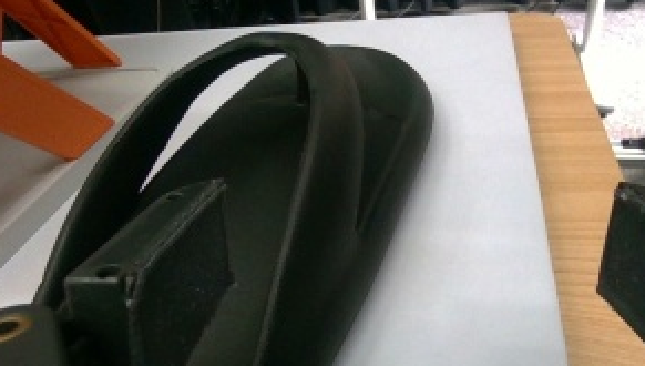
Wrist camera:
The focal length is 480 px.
(1) Depth to pixel 548,125, please.
A: 1691 mm B: 496 mm C: 268 mm D: 915 mm
Solution: C
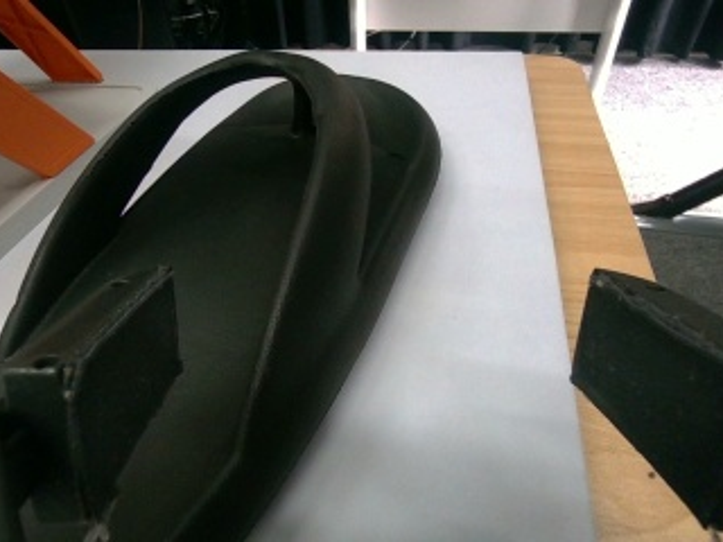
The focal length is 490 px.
(2) Depth to pixel 430,504, please.
A: 129 mm B: 42 mm C: 74 mm D: 24 mm
Solution: A
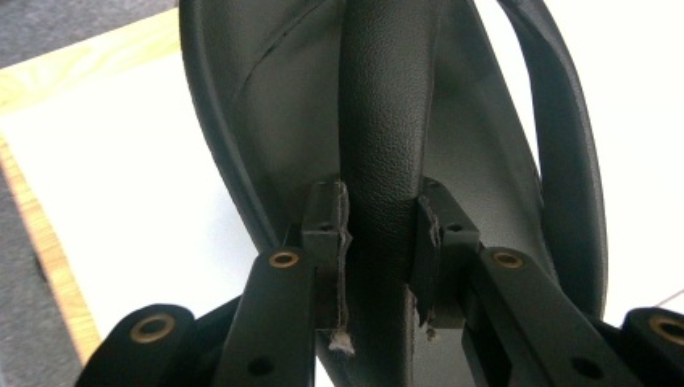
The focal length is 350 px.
(3) Depth to pixel 112,231, please.
A: 333 mm B: 166 mm
Solution: A
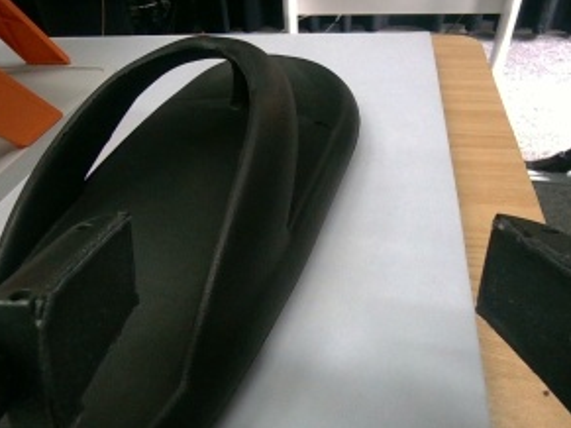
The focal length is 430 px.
(4) Depth to pixel 136,83, please.
A: 184 mm B: 118 mm
Solution: A
